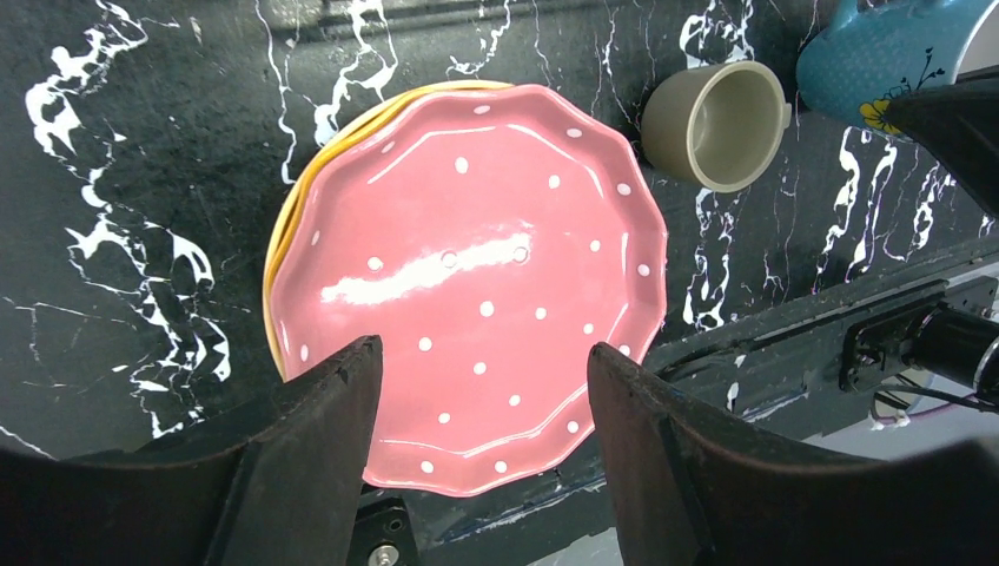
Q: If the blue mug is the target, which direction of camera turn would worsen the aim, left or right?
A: left
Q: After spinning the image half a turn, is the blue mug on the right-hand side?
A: no
